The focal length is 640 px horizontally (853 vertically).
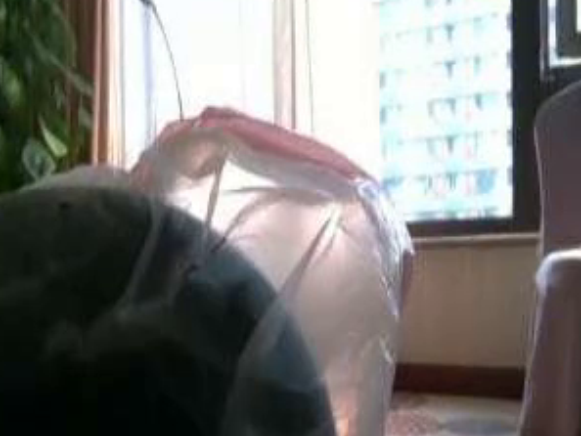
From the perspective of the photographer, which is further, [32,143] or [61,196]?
[32,143]

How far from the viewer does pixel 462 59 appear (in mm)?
2686

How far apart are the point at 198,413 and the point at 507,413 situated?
2122mm

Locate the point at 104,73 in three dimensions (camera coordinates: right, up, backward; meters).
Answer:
(-0.924, 0.532, -3.217)

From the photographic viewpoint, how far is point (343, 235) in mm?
217

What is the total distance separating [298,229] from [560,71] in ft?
8.417

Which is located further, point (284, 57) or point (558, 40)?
point (284, 57)

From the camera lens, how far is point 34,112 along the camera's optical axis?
263.1 centimetres

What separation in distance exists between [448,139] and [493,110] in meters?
0.197

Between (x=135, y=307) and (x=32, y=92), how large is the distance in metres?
2.665

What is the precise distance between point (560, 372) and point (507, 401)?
0.543m

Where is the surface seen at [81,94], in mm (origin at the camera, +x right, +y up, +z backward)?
(-917, 399, -2828)

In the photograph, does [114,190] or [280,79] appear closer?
[114,190]

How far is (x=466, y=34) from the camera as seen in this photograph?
2.683 meters

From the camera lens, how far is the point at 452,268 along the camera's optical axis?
2.508 metres

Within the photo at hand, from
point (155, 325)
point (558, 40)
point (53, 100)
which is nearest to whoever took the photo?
point (155, 325)

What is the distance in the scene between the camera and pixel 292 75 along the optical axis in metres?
2.760

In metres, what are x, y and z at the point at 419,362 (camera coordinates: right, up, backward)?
(0.517, -0.439, -2.532)

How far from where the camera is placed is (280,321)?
20.1cm

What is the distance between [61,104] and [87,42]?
554mm

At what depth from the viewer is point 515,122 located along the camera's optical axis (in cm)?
257.7

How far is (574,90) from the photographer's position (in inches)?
91.79

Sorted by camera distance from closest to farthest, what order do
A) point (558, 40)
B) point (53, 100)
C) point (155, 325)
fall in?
point (155, 325) < point (558, 40) < point (53, 100)
